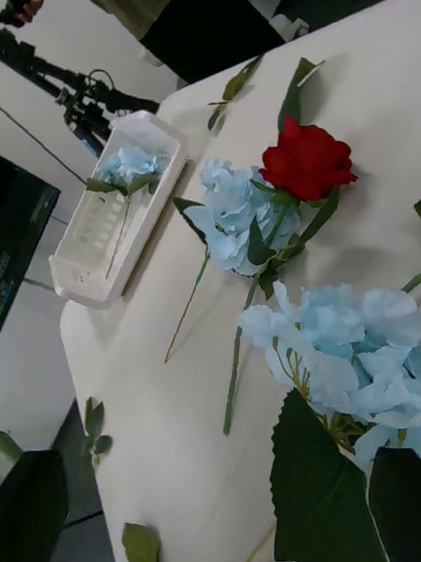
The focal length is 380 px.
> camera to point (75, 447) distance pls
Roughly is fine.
257 cm.
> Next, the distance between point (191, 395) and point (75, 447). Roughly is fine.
250 cm.
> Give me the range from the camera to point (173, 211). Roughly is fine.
70 cm.
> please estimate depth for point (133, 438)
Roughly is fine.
52 cm.
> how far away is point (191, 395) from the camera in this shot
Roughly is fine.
45 cm.
